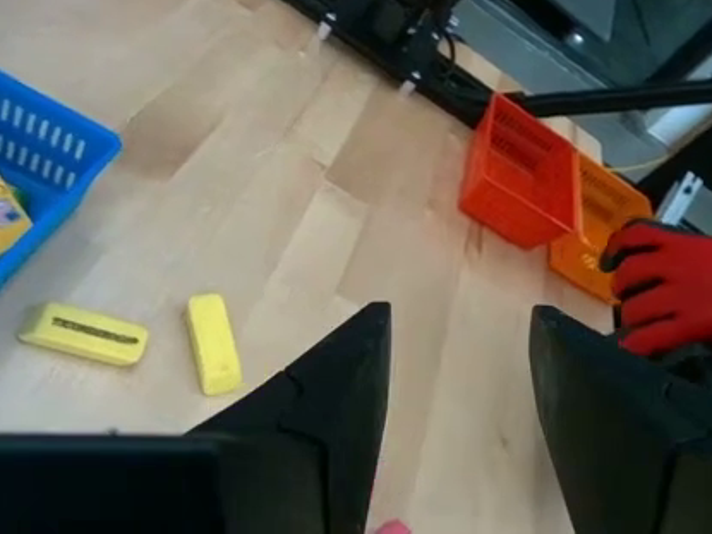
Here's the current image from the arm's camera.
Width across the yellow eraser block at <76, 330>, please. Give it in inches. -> 0.9
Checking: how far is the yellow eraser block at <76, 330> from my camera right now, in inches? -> 11.5
